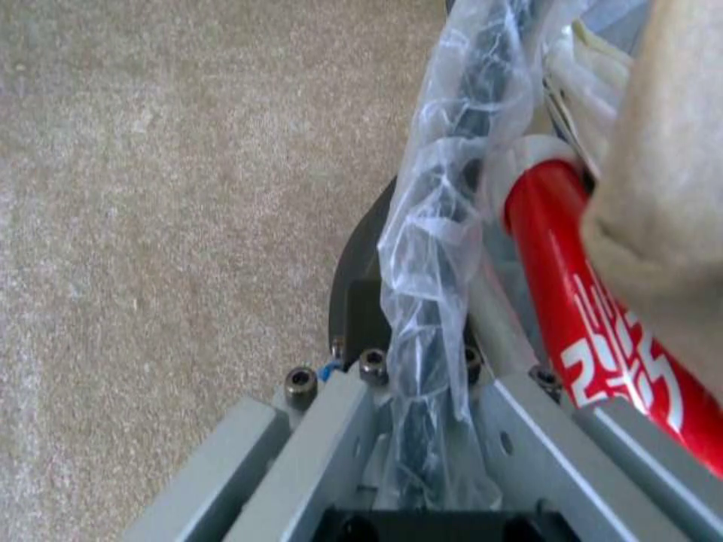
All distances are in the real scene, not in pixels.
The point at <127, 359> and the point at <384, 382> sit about 348 mm from each other.
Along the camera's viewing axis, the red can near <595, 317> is 141 mm out.
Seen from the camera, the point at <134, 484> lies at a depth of 338 mm.
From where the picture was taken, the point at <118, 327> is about 360 mm away.
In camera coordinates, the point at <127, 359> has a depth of 356 mm.
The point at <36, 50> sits 394 mm from the camera.
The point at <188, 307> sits 377 mm from the camera.
